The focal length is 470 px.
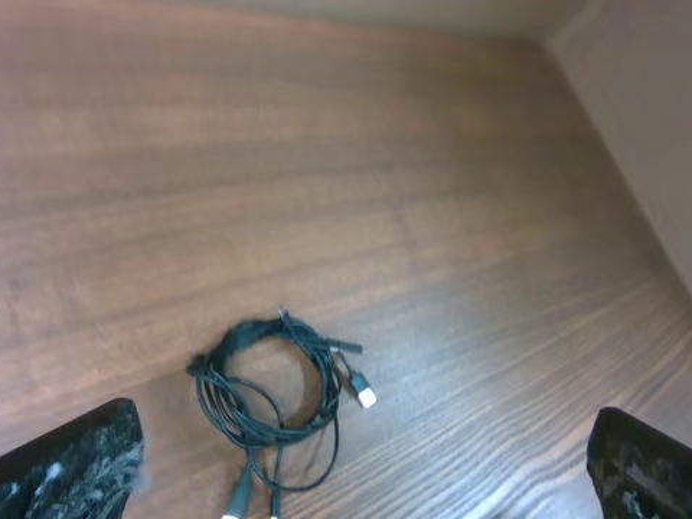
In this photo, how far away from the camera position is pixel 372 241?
0.517m

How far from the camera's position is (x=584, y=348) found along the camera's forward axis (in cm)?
61.3

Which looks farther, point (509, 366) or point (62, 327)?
point (509, 366)

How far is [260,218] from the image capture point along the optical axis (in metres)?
0.464

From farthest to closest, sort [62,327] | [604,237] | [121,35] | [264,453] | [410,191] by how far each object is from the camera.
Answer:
[604,237] > [410,191] > [121,35] > [264,453] > [62,327]

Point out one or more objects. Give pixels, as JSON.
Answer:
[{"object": "cables", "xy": [270, 401]}]

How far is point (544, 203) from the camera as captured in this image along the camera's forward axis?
0.699m

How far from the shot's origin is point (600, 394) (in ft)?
1.940

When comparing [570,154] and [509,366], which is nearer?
[509,366]

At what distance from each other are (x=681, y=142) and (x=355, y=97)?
0.585 metres

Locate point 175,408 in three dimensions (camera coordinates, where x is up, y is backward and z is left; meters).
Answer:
(-0.114, -0.364, 0.130)

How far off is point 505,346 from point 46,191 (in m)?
0.486

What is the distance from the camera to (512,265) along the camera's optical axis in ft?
1.997

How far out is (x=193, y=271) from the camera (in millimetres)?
414

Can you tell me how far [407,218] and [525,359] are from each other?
0.732 feet

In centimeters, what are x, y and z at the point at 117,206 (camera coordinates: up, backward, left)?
(4.5, -40.5, 19.3)

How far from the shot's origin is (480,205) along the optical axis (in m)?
0.628

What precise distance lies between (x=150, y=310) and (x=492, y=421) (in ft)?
1.182
